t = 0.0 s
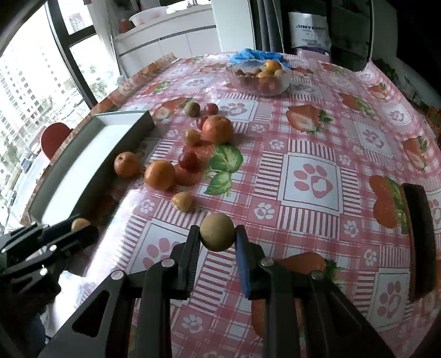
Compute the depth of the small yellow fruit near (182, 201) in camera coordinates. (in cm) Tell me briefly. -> About 16.5 cm from the camera.
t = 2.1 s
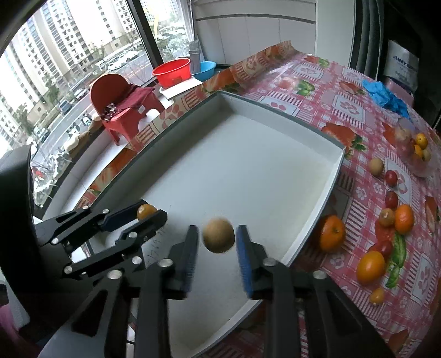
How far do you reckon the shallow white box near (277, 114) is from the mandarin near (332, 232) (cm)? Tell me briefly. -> ~16.4 cm
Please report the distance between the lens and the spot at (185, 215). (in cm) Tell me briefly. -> The spot at (185, 215) sits about 18.7 cm away.
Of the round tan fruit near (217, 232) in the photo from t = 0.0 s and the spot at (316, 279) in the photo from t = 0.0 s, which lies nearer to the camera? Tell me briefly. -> The spot at (316, 279) in the photo from t = 0.0 s is nearer.
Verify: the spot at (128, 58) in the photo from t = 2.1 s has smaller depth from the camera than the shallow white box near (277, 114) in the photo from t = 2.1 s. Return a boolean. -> False
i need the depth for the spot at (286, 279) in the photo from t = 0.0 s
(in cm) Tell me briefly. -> Roughly 6.7 cm.
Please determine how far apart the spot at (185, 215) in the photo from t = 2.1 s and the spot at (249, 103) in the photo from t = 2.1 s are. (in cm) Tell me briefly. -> My estimate is 17.9 cm.
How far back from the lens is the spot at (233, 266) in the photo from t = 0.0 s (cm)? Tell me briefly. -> Close to 13.8 cm.
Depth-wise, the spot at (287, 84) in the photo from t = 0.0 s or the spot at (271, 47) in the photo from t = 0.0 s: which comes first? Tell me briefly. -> The spot at (287, 84) in the photo from t = 0.0 s, I think.
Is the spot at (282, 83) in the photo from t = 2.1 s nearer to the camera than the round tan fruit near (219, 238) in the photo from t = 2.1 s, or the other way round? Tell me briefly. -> It's the round tan fruit near (219, 238) in the photo from t = 2.1 s.
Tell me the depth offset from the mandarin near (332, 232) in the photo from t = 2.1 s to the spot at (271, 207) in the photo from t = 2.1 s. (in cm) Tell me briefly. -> The gap is 5.1 cm.
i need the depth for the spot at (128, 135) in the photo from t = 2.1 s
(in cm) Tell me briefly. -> Around 92.9 cm.
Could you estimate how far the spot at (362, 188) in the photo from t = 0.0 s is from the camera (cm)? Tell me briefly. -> Close to 14.7 cm.
